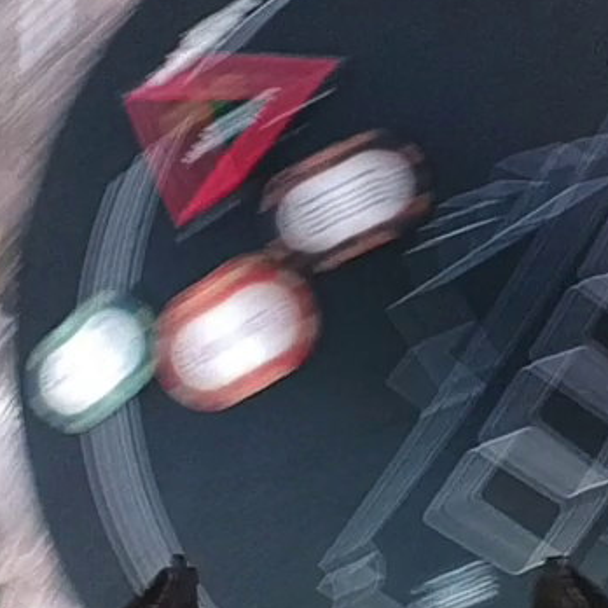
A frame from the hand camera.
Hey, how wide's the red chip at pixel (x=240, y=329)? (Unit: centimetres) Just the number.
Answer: 4.3
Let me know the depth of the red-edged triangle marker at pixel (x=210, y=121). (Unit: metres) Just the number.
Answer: 0.207
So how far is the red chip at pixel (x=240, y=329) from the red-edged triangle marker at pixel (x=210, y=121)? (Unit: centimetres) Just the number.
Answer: 7.6
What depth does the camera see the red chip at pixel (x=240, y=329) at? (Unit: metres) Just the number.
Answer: 0.198
